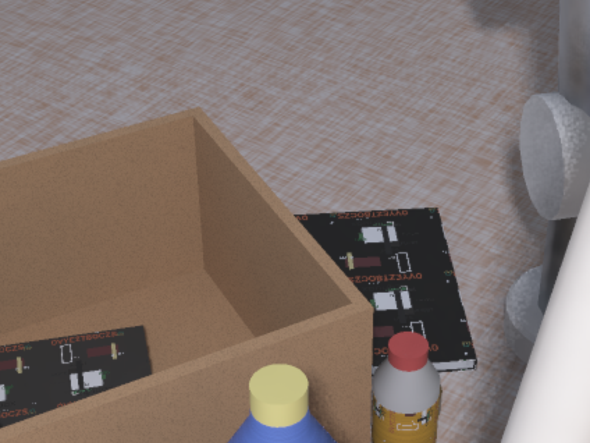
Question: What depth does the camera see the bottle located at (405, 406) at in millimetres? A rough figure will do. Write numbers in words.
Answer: One thousand three millimetres.

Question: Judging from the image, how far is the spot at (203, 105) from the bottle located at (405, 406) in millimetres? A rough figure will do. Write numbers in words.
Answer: Five hundred seventy-nine millimetres.

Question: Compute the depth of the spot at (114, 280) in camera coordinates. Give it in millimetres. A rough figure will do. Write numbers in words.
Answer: One thousand two hundred eleven millimetres.

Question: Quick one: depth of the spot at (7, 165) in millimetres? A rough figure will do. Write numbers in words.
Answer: One thousand ninety-seven millimetres.

